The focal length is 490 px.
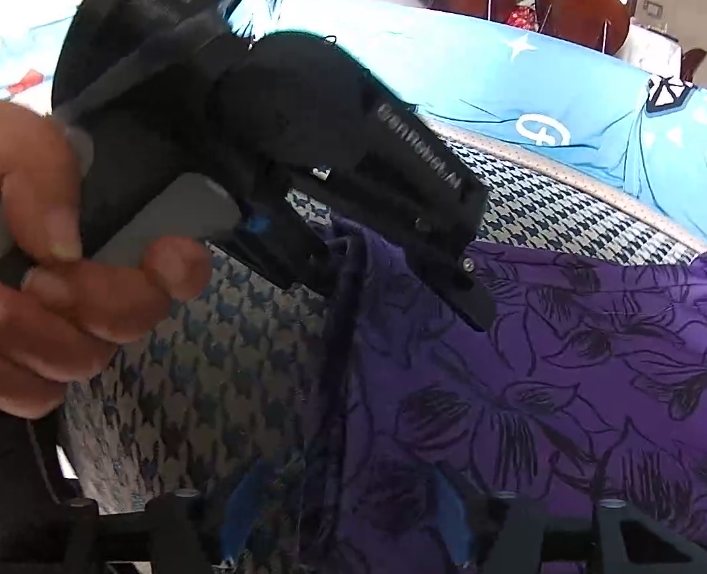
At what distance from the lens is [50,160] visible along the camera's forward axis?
0.354 ft

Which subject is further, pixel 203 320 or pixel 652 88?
pixel 652 88

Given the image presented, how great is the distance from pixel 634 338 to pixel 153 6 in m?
0.301

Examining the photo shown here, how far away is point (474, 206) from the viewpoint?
0.144m

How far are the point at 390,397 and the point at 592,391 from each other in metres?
0.112

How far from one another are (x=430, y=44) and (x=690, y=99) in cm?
36.9

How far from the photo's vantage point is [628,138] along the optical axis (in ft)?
1.625

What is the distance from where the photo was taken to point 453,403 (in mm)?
207

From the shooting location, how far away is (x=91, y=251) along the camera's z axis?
126 mm

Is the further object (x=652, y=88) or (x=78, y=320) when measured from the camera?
(x=652, y=88)

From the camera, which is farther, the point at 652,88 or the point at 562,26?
the point at 562,26

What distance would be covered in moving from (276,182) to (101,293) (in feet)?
0.219

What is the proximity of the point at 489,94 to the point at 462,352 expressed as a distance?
49.0 cm

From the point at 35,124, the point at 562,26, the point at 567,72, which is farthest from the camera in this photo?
the point at 562,26

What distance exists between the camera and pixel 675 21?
9.548 ft

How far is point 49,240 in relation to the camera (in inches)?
4.17

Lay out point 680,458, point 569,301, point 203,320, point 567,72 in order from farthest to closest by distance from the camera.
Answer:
point 567,72
point 569,301
point 203,320
point 680,458

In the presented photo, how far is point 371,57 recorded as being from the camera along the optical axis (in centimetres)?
72.0

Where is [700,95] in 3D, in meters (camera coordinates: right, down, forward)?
(0.409, -0.246, 0.446)

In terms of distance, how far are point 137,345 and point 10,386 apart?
13.3cm

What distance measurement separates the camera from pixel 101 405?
0.744 ft

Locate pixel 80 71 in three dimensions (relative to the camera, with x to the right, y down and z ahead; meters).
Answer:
(-0.079, -0.067, 0.119)

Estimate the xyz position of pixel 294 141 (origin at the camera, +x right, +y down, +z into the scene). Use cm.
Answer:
(-1.6, -4.2, 13.6)
